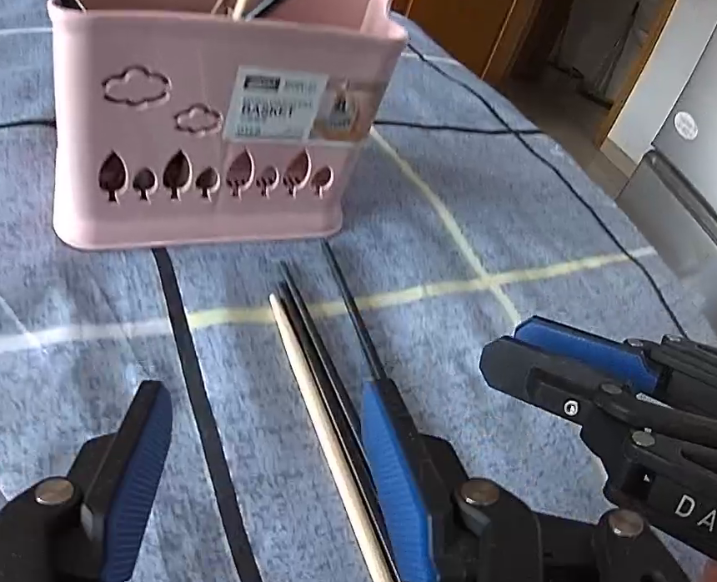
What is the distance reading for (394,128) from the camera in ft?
1.203

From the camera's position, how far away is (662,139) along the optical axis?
0.890 m

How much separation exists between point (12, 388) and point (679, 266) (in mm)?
1079

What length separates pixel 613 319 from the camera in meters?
0.302

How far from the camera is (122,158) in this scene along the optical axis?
184mm

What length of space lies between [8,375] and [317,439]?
0.381ft

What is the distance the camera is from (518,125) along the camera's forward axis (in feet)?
1.485

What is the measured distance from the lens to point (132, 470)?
0.082 metres

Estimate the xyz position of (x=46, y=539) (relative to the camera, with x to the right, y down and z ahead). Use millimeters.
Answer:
(-44, 38, 59)

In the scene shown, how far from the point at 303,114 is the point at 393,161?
0.444 ft

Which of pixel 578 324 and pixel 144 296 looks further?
pixel 578 324

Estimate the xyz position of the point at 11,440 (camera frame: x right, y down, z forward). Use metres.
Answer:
(-0.113, 0.053, 0.137)

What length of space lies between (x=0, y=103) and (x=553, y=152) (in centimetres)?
44.7

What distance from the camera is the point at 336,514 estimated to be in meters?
0.167

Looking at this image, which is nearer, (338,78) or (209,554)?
(209,554)

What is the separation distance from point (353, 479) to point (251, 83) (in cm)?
15.3

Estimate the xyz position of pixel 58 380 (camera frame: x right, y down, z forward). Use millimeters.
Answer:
(-105, 34, 159)

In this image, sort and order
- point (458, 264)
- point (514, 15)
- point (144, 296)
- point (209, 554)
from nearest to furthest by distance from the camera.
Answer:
point (209, 554)
point (144, 296)
point (458, 264)
point (514, 15)

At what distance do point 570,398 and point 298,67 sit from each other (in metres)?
0.154

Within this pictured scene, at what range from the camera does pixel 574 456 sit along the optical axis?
0.219 metres

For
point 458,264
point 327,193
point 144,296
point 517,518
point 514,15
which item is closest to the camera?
point 517,518

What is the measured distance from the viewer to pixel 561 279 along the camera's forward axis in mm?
306

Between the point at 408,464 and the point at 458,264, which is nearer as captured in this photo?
the point at 408,464
